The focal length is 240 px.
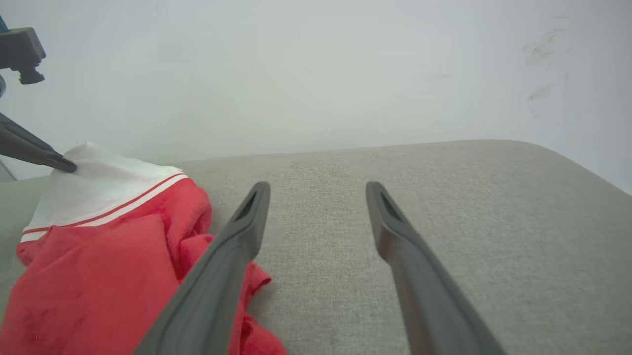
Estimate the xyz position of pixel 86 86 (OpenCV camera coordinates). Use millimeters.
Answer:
(-516, -201, 522)

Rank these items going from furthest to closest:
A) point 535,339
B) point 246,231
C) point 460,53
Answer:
point 460,53 > point 535,339 > point 246,231

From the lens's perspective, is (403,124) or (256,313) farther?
(403,124)

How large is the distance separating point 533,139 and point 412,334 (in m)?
0.685

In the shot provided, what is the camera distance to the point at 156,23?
1.494 feet

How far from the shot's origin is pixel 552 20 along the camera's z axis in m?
0.423

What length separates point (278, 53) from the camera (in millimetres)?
473

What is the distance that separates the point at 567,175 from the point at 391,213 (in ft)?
1.120

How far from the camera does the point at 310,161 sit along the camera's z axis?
361 millimetres

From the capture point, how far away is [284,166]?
35.4 cm

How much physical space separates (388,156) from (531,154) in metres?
0.201

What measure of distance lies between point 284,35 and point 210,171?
0.296 m

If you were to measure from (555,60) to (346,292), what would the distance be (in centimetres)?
62.6

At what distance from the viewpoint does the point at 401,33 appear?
448 mm

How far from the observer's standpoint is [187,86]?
1.684ft

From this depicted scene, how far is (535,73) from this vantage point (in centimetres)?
47.1

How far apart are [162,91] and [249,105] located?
194mm

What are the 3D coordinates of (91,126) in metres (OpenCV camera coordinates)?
(-0.550, -0.119, 0.571)

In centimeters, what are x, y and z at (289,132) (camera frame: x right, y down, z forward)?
(-5.8, -9.9, 55.3)

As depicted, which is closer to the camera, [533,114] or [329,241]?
[329,241]

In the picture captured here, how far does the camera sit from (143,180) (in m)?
0.278

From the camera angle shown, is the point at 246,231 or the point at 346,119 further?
the point at 346,119

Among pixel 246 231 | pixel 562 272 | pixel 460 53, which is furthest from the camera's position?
pixel 460 53
